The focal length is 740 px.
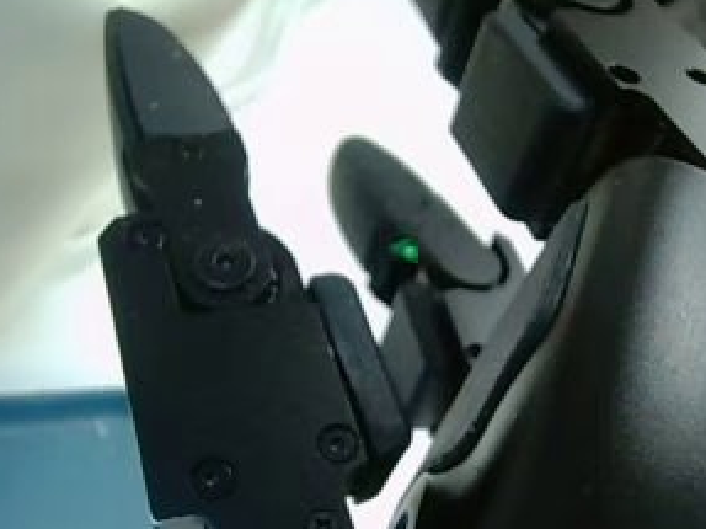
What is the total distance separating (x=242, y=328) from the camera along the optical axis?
8.1cm

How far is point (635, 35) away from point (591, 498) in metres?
0.071

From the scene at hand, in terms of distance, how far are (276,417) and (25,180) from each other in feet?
0.362

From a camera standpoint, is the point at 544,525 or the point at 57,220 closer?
the point at 544,525

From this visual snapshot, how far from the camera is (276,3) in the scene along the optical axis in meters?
0.432

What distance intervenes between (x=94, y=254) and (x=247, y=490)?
9.04 inches

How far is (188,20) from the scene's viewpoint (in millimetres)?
141

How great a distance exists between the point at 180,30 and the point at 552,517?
0.115m

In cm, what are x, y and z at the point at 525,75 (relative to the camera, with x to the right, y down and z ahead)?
(2.3, -2.5, 9.9)

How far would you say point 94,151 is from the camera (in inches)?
6.45

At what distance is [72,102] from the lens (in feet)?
0.471

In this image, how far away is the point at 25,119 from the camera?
0.146 meters

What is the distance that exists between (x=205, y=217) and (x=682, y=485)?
5.8cm

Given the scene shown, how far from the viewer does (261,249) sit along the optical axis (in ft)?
0.284

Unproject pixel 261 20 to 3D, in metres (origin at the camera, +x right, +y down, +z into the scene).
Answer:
(-0.048, -0.130, 0.415)

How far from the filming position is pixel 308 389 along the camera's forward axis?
0.078 metres

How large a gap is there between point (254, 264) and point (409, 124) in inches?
15.74

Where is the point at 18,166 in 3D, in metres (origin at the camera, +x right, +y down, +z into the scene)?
(-0.068, -0.020, 0.158)

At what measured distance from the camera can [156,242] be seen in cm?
8.6
